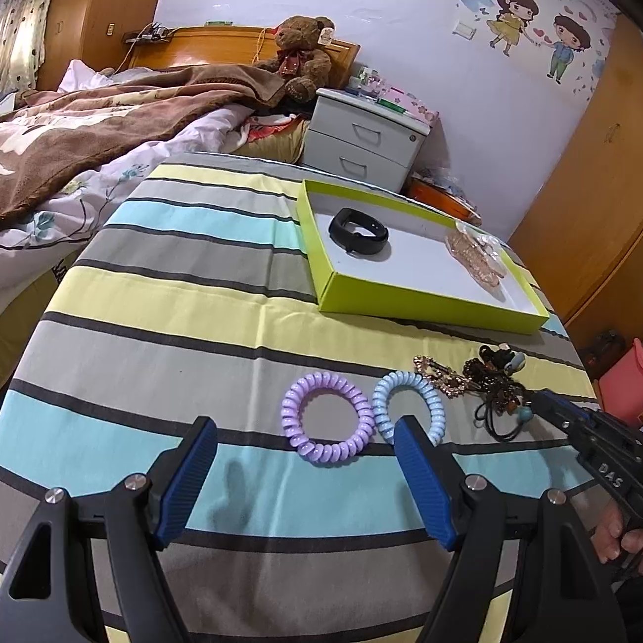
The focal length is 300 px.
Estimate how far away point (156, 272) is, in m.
0.192
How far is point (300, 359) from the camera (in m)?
0.181
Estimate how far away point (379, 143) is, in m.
0.848
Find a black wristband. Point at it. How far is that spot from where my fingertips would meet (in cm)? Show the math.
Where the fingertips would meet: at (303, 419), depth ≈ 13.1 cm
Black wristband: at (353, 242), depth ≈ 25.1 cm
Ahead = object depth - fingertip depth = 25.1 - 13.1 = 12.0 cm
Right of the fingertips ≈ 4.3 cm
Down from the fingertips ≈ -12.0 cm
Distance = √(ahead² + right² + down²) = √(12.0² + 4.3² + (-12.0)²) = 17.5 cm
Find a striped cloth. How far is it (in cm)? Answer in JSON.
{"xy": [186, 313], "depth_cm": 17.8}
